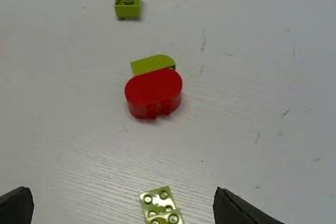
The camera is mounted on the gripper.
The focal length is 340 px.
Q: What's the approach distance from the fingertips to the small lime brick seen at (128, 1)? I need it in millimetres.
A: 336
